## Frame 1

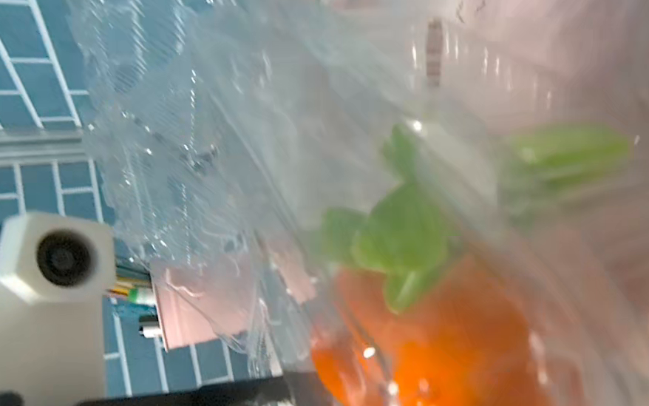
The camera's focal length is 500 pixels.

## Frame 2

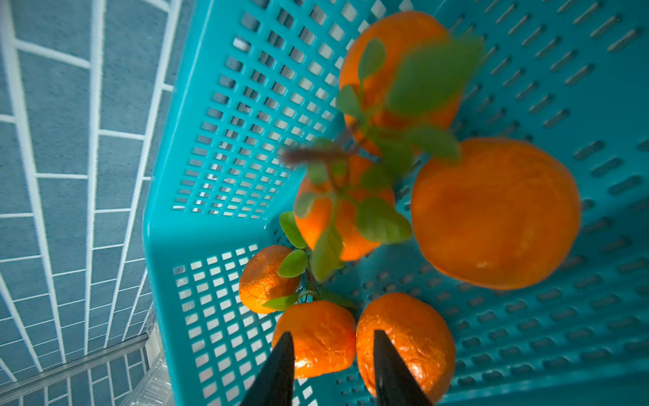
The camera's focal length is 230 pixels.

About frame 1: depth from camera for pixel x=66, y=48 About 63.2 cm from the camera.
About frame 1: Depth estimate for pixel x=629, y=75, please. Around 11.4 cm.
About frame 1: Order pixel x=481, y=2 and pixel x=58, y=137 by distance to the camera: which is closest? Pixel x=481, y=2 sits closer.
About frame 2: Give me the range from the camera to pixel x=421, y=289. 15.1 cm, roughly.
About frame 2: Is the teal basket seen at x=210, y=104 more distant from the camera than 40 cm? Nope
